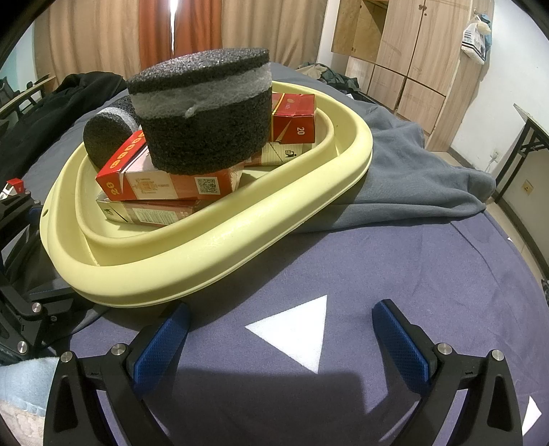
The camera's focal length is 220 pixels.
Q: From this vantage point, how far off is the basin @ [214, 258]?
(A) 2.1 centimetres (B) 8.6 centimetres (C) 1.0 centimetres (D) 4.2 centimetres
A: (B)
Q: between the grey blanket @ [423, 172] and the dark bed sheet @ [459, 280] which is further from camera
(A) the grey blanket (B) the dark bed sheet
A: (A)
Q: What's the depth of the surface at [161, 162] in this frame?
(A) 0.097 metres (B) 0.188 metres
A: (A)
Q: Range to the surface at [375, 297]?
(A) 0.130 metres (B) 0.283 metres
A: (A)
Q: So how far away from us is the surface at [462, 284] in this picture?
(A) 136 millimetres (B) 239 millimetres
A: (A)
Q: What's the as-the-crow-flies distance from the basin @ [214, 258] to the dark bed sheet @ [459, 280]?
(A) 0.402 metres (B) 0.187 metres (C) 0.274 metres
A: (B)
